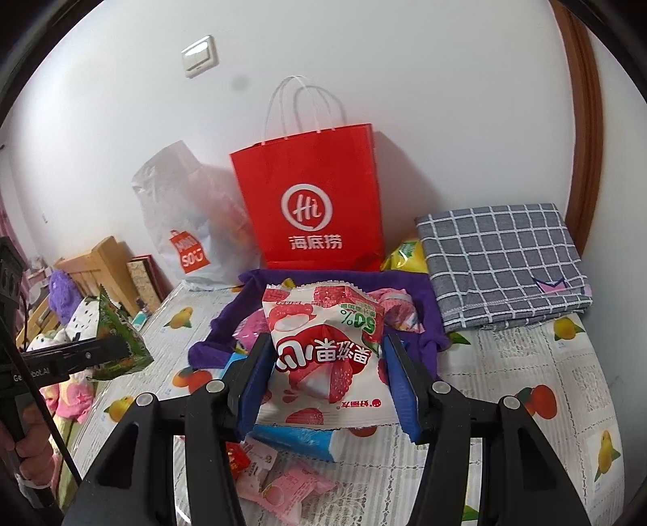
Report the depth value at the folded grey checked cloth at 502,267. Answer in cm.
35.2 cm

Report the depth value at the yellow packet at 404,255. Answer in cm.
42.3 cm

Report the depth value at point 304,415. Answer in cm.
9.3 cm

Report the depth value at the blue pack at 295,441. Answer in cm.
20.0 cm

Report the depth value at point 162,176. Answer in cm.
34.0 cm

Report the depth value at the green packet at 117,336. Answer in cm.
14.2 cm

